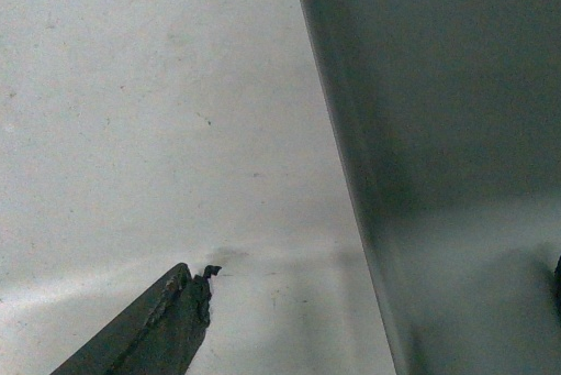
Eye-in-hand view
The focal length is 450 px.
Q1. Are my finger tips less than 11cm off from the tray located at (500,121)? (yes/no)
A1. yes

Q2. how much do we translate the arm in the plane perpendicular to the gripper's axis to target the shelf board located at (138,121)
(Unit: centimeters) A rough figure will do.
A2. 7cm to the left, 2cm up

Q3. Along the approach direction, how far is the shelf board located at (138,121) past the fingertips in centimeters? A rough figure will do.
A3. 5cm

